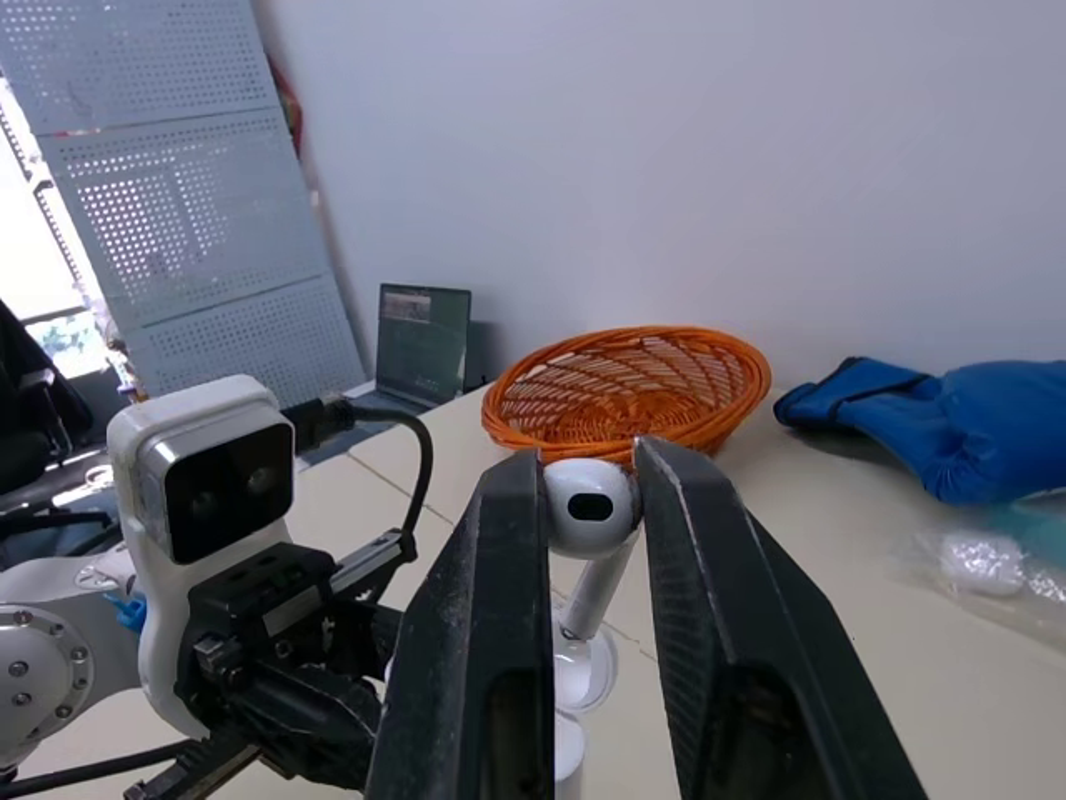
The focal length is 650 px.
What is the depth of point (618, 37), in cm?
69.3
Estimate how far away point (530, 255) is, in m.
0.93
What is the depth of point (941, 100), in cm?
49.0
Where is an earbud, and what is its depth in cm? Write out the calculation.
Location: (590, 492)
Edge pixels: (587, 459), (597, 558)
Span in pixels = √((597 - 587)² + (558 - 459)²) = 100 px
Physical span ≈ 1.5 cm
Depth = focal length · physical span / span in pixels = 650 · 1.5 / 100 = 9.8 cm
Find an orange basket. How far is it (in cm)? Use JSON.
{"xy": [590, 392], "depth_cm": 72.8}
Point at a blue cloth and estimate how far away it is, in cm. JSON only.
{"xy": [978, 432], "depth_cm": 41.4}
